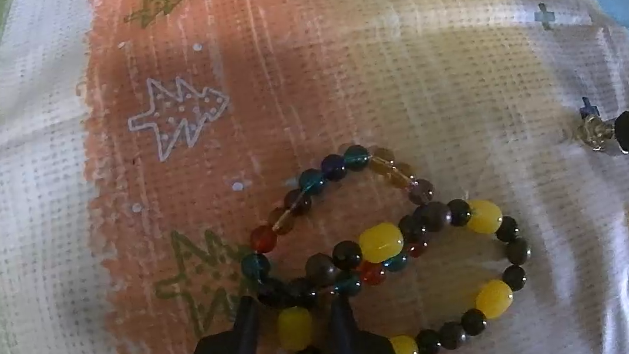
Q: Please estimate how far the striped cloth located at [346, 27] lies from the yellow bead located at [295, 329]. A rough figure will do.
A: 0.12 m
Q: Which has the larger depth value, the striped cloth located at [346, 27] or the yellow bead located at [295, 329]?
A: the striped cloth
